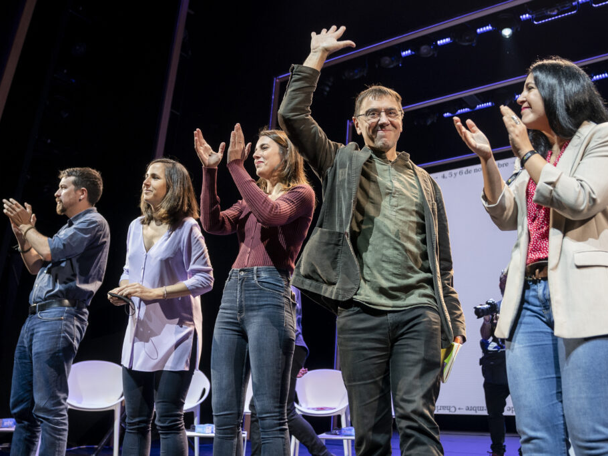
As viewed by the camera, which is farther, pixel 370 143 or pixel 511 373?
pixel 370 143

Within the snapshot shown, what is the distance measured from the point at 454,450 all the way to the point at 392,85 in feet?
13.8

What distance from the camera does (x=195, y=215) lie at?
3.05 m

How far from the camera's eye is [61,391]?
301 cm

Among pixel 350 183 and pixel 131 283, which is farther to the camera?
pixel 131 283

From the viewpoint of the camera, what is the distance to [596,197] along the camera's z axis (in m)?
1.50

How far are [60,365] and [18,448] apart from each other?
19.1 inches

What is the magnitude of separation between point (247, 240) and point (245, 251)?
0.06 m

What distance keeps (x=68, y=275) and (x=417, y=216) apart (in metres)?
2.12

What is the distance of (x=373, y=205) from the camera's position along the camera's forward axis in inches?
79.8

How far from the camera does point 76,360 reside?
5394 mm

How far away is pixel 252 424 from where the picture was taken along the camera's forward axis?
3233mm

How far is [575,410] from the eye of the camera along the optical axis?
1.43 m

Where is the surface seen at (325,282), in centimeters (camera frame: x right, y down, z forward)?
(7, 18, 189)

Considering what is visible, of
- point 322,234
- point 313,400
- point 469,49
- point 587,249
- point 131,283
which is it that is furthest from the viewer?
point 469,49

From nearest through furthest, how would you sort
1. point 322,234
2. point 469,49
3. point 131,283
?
1. point 322,234
2. point 131,283
3. point 469,49

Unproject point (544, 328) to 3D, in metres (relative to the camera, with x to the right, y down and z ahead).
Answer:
(0.68, 0.28, 1.57)

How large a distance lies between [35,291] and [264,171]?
1.52 m

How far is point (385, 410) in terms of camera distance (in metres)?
1.84

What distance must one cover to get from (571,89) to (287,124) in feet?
3.00

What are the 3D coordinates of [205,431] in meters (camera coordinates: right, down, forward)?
(-0.75, 1.54, 4.29)

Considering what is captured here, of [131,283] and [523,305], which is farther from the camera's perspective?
[131,283]

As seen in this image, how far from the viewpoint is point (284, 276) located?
257 centimetres
